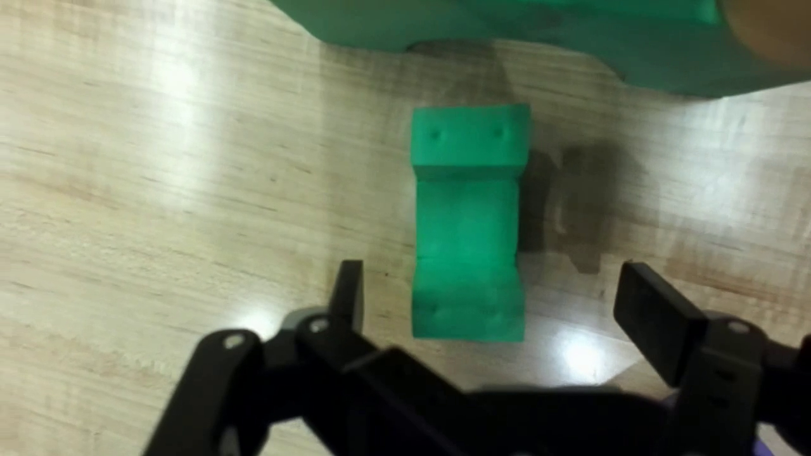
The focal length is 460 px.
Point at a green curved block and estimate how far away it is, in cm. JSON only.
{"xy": [469, 140], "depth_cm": 14.7}
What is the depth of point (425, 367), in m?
0.092
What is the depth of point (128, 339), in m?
0.214
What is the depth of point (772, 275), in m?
0.176
